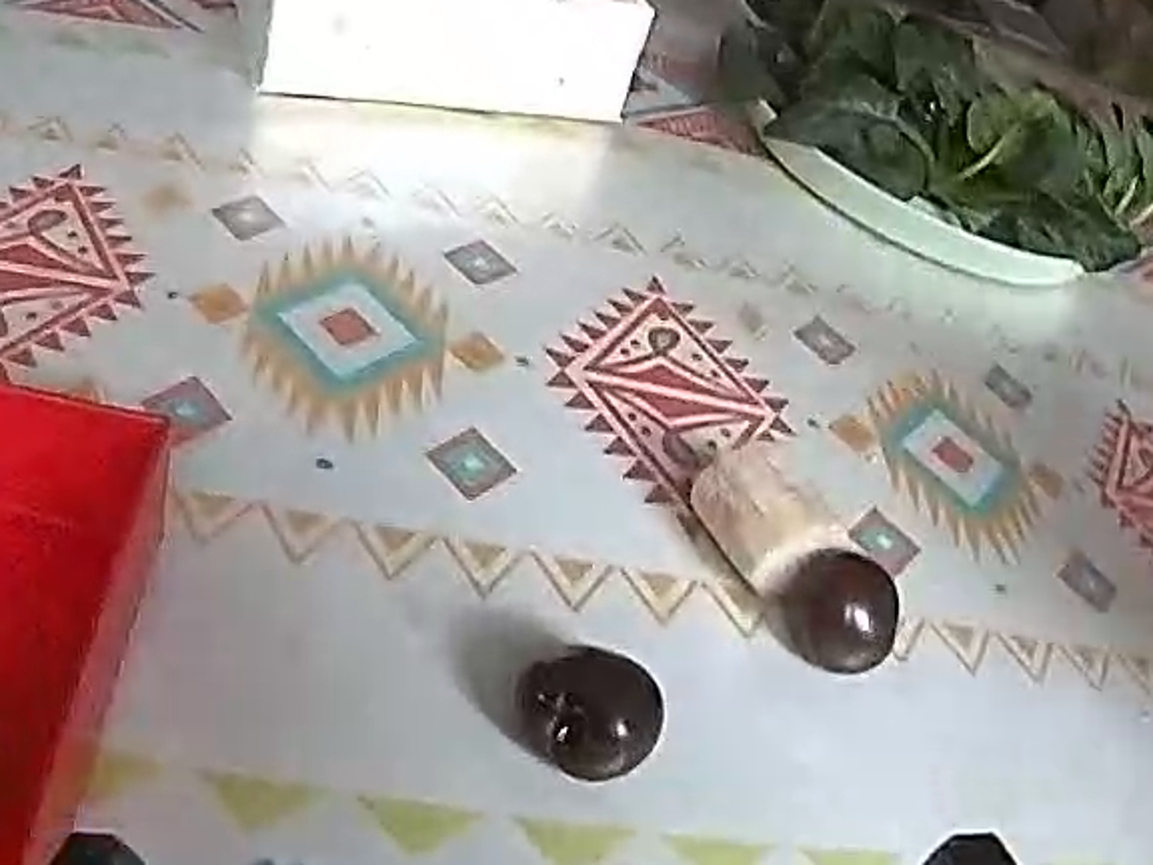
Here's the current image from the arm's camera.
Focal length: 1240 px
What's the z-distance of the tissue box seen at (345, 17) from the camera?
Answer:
0.382 meters
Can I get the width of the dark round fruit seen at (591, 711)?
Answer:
0.028 meters
